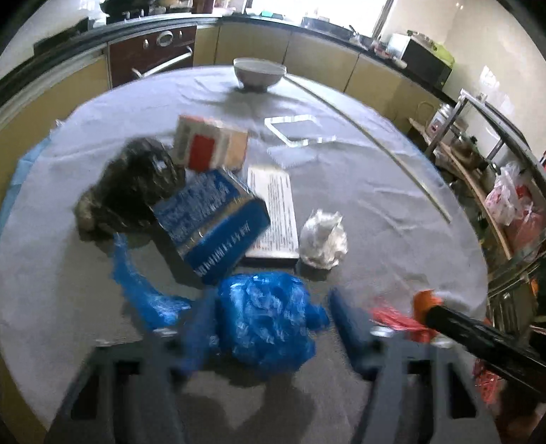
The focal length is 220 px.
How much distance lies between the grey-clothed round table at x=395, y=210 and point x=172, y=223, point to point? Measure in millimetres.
275

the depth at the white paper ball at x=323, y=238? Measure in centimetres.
16.8

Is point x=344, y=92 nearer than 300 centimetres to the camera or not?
Yes

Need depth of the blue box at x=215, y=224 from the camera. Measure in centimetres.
14.2

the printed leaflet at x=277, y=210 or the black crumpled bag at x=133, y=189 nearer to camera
black crumpled bag

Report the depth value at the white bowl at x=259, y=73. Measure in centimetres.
35.9

